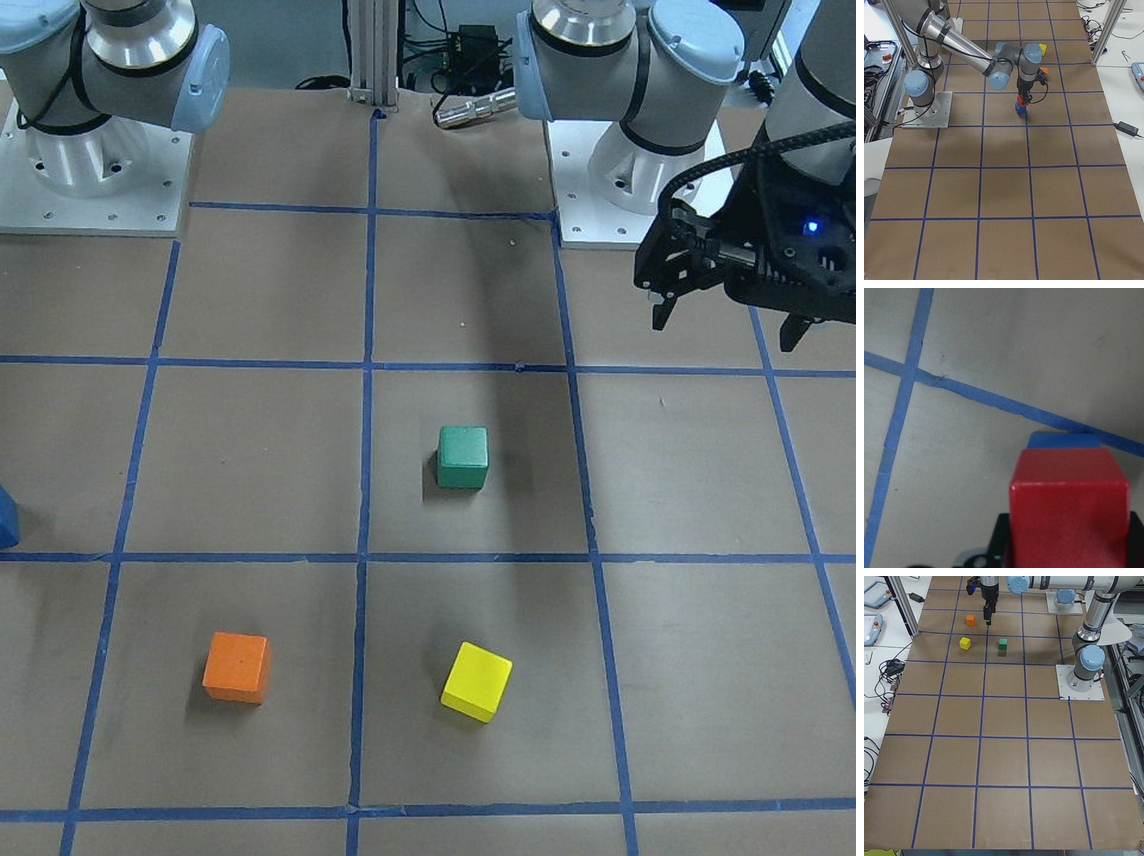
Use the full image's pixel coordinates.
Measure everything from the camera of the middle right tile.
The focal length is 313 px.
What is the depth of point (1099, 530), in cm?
13.1
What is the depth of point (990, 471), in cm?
24.1
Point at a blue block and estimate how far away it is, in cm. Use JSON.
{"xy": [1062, 439], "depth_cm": 21.6}
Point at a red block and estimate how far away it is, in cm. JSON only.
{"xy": [1068, 518], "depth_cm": 13.0}
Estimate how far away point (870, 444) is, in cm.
24.1
